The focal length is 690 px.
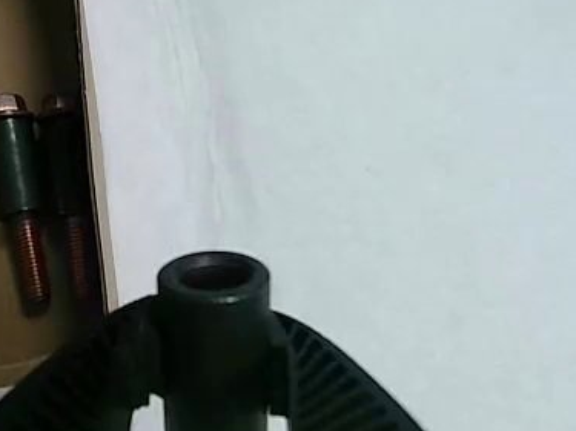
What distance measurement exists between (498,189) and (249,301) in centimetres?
16.4

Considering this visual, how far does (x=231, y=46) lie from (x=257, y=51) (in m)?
0.010

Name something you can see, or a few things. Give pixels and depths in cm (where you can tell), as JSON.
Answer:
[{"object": "black sleeve", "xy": [215, 388], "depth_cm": 12.5}, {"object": "box wall", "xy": [76, 89]}]

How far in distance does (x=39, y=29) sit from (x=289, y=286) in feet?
0.438

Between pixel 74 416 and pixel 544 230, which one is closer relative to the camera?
pixel 74 416

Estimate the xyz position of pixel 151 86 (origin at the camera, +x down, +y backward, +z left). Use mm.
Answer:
(-48, -257, 51)

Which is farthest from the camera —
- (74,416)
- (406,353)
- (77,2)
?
(406,353)

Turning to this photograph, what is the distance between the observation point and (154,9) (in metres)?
0.263

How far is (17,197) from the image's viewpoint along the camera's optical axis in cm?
22.9

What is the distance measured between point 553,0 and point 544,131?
0.172 ft

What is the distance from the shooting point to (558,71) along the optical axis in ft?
0.888

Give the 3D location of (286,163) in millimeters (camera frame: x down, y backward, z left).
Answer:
(-19, -256, 1)

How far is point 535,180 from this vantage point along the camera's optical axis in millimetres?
262

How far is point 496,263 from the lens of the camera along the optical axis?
255 mm

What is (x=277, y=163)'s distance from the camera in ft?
0.840

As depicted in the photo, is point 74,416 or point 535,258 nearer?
point 74,416

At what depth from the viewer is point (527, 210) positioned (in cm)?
26.0

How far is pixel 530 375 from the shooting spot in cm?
24.9
